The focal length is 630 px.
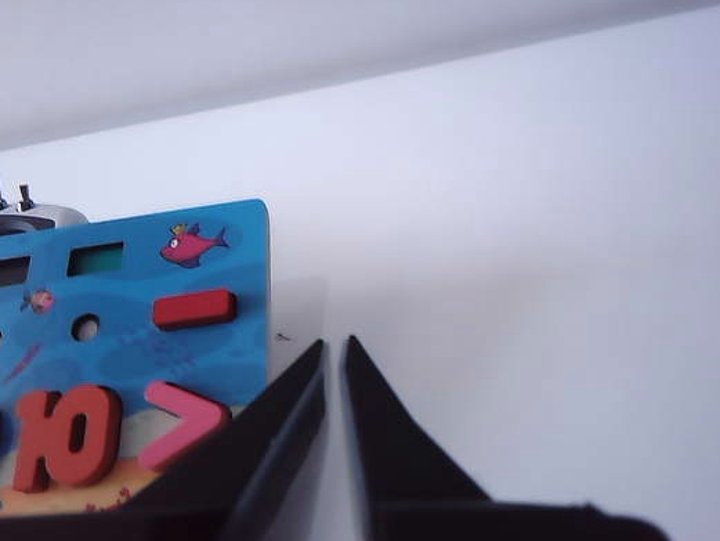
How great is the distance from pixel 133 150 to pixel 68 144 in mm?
82

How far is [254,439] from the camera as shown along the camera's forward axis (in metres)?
0.098

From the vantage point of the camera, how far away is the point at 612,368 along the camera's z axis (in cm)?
28.3

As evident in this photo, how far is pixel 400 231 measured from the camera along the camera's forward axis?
37.7 cm

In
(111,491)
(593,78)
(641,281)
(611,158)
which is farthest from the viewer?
(593,78)

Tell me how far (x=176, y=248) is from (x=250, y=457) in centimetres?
20.6

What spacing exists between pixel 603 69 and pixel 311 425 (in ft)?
1.349

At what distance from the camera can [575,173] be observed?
1.233ft

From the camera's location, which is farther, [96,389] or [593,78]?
[593,78]

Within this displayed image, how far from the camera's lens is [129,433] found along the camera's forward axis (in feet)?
0.821

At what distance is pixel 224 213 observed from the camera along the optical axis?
0.289 m

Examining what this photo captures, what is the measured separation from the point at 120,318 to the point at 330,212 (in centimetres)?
16.8

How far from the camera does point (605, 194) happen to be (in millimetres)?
358

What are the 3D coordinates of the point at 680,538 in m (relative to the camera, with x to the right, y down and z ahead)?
(0.117, 0.098, 0.232)

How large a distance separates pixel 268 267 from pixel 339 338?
0.233ft

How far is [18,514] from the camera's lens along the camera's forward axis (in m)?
0.244

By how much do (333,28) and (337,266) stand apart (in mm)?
260

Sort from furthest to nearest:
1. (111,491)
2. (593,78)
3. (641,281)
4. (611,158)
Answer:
(593,78) > (611,158) > (641,281) > (111,491)

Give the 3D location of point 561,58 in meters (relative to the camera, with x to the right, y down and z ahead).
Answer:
(0.153, -0.161, 0.470)

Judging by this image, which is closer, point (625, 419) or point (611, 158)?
point (625, 419)

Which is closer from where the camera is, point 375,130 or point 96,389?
point 96,389

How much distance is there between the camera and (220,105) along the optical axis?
0.566 metres

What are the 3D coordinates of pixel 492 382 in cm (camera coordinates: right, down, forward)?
(6.2, 5.2, 29.3)
